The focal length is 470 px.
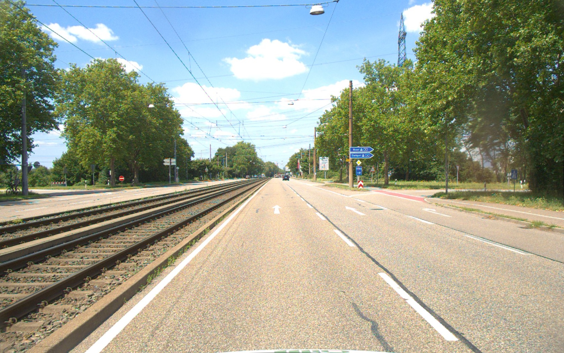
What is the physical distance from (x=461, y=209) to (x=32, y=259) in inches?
719

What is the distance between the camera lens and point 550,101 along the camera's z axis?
79.0ft

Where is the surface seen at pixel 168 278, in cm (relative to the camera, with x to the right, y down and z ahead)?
(-171, 145, 689)

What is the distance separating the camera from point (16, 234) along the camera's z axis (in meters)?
13.1

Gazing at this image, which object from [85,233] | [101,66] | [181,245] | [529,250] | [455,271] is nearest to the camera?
[455,271]

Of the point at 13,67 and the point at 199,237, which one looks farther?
the point at 13,67

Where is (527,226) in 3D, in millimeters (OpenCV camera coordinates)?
(7830, 1649, 15407)

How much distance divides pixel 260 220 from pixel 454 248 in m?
7.01

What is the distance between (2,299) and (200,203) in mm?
20650

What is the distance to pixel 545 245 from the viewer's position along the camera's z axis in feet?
35.7

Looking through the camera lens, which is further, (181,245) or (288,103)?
(288,103)

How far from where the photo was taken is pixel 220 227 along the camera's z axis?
13.5 m

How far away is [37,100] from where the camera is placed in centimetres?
4890

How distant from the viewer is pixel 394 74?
185 ft

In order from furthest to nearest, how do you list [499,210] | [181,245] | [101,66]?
1. [101,66]
2. [499,210]
3. [181,245]

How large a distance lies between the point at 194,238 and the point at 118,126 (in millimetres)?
57120

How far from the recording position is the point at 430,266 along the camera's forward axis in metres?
8.11

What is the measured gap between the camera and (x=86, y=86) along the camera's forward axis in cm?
6745

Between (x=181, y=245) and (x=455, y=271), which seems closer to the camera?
(x=455, y=271)

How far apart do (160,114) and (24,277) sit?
242 feet

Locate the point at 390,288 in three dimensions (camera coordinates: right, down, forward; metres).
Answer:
(1.43, 1.49, 6.48)

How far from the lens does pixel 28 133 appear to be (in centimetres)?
5075

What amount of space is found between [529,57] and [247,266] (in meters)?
17.1
